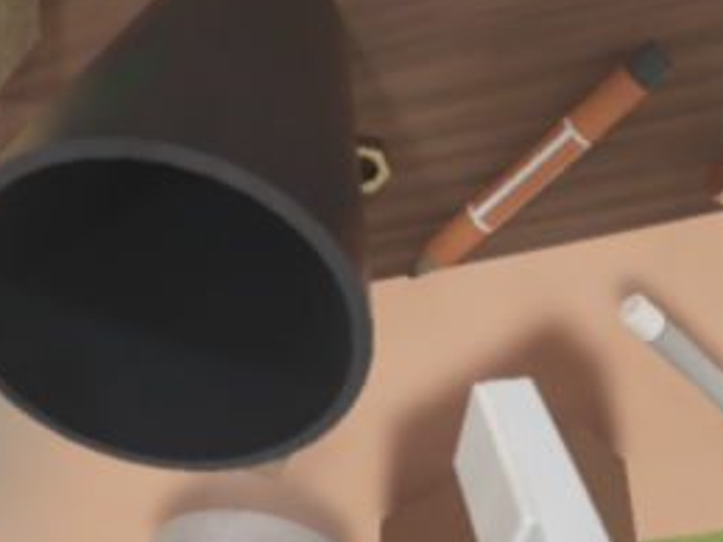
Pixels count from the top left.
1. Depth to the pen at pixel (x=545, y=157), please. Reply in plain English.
Looks like 8.7 inches.
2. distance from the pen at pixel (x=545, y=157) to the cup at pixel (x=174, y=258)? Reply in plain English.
Around 3.8 inches.
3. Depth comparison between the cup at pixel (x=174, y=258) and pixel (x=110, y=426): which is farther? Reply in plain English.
The cup at pixel (x=174, y=258) is farther.
